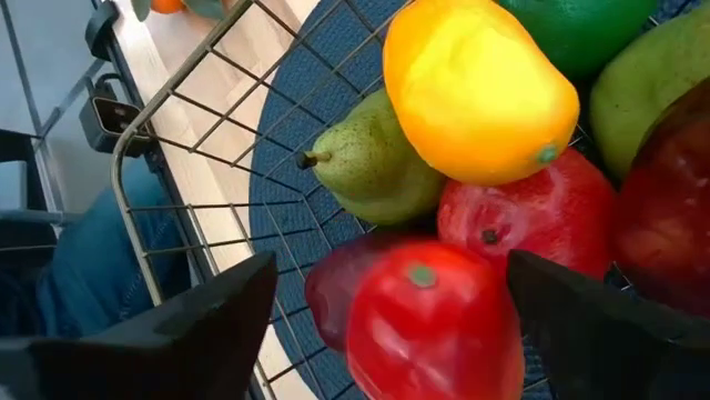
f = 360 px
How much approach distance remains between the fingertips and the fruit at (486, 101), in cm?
1.9 cm.
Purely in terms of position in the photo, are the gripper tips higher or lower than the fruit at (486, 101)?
Lower.
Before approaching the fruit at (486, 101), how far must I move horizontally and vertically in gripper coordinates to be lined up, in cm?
Right: 3.0 cm, up: 4.6 cm.
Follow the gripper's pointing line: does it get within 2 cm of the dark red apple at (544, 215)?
No.
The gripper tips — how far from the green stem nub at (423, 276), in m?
0.018 m.
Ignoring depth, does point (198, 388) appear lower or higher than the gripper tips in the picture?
Lower.
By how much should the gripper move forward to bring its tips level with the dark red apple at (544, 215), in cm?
2.2 cm.
